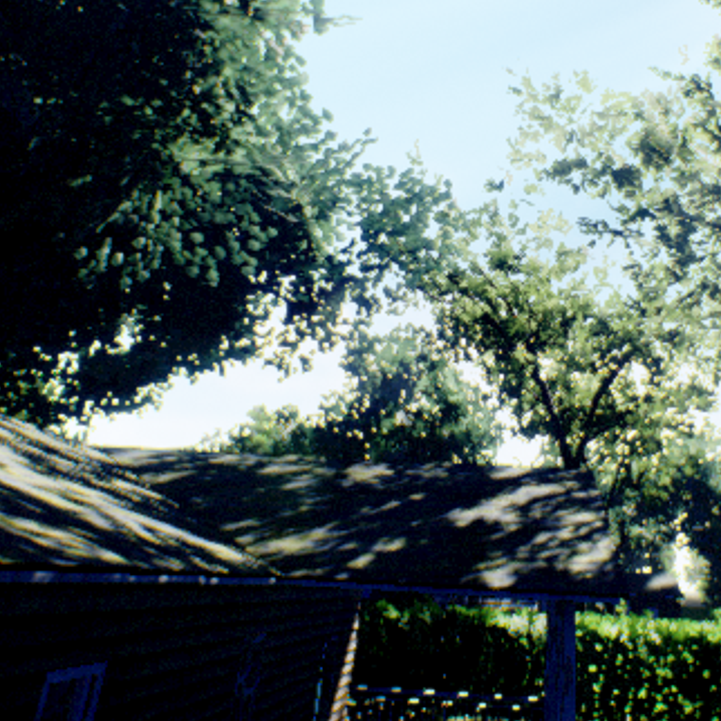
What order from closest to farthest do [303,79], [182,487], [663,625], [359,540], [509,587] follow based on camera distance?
[509,587] → [359,540] → [182,487] → [663,625] → [303,79]

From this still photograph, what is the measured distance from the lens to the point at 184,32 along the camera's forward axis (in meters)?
15.5

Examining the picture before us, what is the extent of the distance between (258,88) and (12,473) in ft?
34.8

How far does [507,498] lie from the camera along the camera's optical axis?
12941mm

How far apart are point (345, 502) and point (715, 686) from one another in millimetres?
12955

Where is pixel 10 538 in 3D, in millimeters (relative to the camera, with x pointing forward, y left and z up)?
(5591, 2222, -1093)

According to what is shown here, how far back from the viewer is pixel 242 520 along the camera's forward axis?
12115 mm

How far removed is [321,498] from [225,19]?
36.5ft

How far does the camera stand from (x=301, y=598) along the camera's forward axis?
15.3m

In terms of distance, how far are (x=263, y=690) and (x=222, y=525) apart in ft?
11.5

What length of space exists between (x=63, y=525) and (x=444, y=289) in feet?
93.3

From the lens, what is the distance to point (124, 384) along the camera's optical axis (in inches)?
1023

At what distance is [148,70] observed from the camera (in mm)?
16246

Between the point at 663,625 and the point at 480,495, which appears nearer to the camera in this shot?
the point at 480,495

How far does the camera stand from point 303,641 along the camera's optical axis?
15635mm

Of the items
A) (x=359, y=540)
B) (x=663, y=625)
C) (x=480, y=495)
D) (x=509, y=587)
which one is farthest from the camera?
(x=663, y=625)

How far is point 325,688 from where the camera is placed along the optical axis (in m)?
17.9

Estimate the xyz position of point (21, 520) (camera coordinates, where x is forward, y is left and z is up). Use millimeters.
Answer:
(6326, 2449, -1113)

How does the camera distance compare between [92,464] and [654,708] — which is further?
[654,708]

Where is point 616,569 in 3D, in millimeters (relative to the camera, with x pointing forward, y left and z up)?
(9630, -3463, -2737)

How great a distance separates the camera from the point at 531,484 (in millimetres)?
13757

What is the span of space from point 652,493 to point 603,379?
1446 centimetres

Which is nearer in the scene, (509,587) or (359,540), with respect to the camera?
(509,587)
